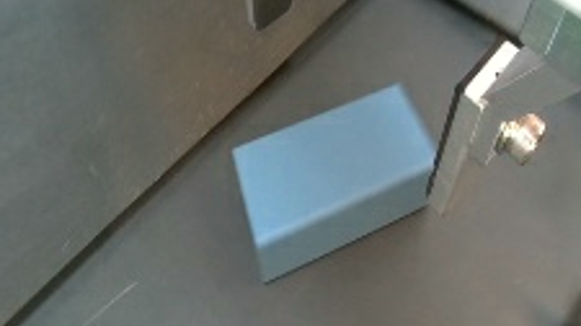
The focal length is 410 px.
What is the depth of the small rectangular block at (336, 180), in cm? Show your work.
Physical size: about 10.0 cm
Edges: (248, 216), (430, 143)
Size in pixels = sqrt((430 - 248)^2 + (216 - 143)^2) = 196 px
Depth = focal length * physical size / size in pixels = 410 * 10.0 / 196 = 20.9 cm
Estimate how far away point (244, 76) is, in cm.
26.6
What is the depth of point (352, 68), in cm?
29.1
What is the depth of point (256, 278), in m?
0.21
